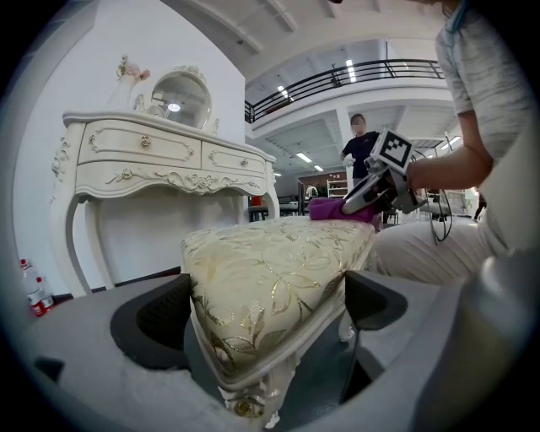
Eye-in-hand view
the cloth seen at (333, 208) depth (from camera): 0.25m
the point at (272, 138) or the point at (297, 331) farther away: The point at (272, 138)
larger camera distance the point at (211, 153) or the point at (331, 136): The point at (331, 136)
